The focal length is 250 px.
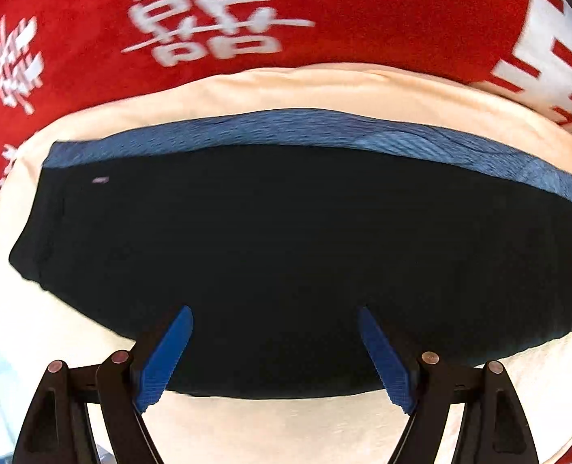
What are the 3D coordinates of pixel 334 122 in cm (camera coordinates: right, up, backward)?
(4.6, 10.2, -21.4)

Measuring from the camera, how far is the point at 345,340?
15.8 centimetres

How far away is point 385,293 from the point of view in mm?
167

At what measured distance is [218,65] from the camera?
0.24 meters

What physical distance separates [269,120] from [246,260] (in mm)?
135

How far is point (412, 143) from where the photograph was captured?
0.646ft

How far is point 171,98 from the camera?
0.914 feet

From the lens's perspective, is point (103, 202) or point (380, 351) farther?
point (103, 202)

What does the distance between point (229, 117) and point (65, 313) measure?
0.33m

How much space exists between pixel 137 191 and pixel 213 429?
0.843 ft

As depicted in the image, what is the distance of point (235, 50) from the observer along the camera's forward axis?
21.5 cm

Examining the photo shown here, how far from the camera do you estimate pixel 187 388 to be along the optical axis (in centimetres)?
15.1

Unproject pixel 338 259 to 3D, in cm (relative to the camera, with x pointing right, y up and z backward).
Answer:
(3.9, -2.0, -18.2)

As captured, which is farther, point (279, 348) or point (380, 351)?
point (279, 348)

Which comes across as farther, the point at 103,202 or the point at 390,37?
the point at 103,202

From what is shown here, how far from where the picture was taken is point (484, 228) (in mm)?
168

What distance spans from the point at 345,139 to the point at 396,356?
18.5 cm

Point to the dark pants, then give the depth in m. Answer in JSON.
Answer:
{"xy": [273, 254], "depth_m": 0.190}
